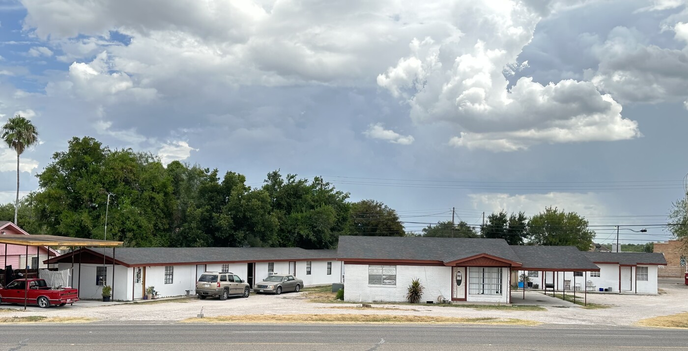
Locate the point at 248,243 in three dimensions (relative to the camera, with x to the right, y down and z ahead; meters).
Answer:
(-9.93, 7.02, 63.03)

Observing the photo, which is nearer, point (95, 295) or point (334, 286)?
point (95, 295)

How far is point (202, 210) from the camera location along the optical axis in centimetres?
6166

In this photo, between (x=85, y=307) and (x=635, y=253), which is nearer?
(x=85, y=307)

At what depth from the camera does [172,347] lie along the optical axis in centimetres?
1844

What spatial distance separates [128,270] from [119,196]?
26369mm

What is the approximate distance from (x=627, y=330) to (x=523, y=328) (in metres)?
4.73

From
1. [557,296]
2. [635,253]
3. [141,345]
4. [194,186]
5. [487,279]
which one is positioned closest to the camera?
[141,345]

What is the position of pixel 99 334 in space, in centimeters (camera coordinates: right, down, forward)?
(-880, 570, 2183)

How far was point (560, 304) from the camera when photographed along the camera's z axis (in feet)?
138

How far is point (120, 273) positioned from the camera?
39844 mm

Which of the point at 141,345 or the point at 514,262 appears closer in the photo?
the point at 141,345

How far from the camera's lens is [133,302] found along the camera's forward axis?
38.5 m

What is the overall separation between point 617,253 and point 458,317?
37.5 metres

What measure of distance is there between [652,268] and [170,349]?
53.2 metres

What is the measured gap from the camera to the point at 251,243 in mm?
62906

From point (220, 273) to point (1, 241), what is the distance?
536 inches

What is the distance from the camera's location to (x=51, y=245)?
34531 mm

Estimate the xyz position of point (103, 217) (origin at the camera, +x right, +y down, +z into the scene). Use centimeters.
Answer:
(-2439, 427, 6162)

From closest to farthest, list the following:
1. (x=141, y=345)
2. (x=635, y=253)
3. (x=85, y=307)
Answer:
(x=141, y=345), (x=85, y=307), (x=635, y=253)

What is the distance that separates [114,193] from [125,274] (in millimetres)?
26288

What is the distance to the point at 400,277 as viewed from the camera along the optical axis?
41562 millimetres

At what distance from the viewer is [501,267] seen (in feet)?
135
